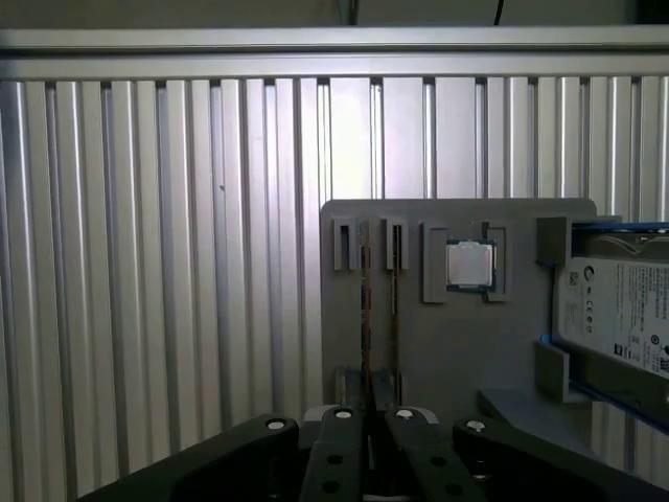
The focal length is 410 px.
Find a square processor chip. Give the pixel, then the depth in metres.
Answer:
[469, 265], 0.295 metres

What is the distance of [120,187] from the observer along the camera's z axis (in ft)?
0.993

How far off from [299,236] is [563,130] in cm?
21.5

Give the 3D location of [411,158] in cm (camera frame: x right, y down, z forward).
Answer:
(5.6, -7.2, 30.6)

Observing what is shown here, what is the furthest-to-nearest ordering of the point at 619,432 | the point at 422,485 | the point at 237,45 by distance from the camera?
the point at 619,432
the point at 237,45
the point at 422,485

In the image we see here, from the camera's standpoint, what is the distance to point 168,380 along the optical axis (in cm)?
31.2

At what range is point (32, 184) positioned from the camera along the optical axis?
0.989 ft

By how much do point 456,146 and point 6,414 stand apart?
393 mm

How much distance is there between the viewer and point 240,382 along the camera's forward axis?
31.2cm

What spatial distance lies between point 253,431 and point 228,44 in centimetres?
28.2

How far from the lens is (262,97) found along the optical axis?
0.302 meters

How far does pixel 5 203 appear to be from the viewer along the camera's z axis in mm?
302

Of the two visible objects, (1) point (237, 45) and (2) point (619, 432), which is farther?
(2) point (619, 432)

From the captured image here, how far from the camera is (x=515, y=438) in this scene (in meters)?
0.100

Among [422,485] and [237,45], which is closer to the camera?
[422,485]

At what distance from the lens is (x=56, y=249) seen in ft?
1.004

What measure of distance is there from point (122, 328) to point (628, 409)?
1.106 ft

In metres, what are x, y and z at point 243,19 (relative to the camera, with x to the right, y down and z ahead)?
(-0.069, -0.177, 0.307)

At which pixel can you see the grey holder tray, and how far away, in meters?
[460,346], 0.307 meters
